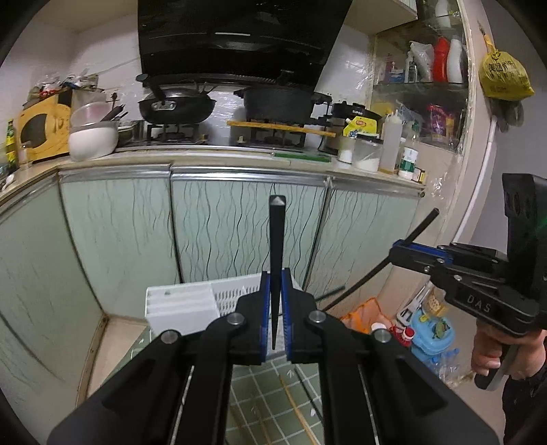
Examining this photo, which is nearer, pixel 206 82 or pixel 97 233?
pixel 97 233

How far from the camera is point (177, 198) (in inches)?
21.34

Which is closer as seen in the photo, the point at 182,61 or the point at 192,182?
the point at 192,182

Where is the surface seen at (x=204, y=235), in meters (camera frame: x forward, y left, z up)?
(0.610, 0.207, -0.027)

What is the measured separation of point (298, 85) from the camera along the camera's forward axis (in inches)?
34.53

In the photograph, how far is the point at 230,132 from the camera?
3.336 ft

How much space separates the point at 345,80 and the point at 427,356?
145.0 cm

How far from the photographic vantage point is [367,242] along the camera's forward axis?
28.34 inches

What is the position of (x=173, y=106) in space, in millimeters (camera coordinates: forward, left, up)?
(564, 335, 402)

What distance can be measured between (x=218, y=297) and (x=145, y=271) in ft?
1.53

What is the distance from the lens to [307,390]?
12.39 inches

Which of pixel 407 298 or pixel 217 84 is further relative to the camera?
pixel 217 84

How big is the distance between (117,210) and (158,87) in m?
0.39

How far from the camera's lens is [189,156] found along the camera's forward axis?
502 millimetres

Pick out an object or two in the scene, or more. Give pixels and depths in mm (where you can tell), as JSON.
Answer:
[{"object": "white utensil holder", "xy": [181, 308], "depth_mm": 254}, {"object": "black chopstick", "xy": [276, 236]}, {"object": "green tiled mat", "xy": [260, 377], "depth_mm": 334}]

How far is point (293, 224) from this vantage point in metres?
0.64

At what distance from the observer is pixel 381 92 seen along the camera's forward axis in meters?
0.90

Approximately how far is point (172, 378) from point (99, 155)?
2.249ft
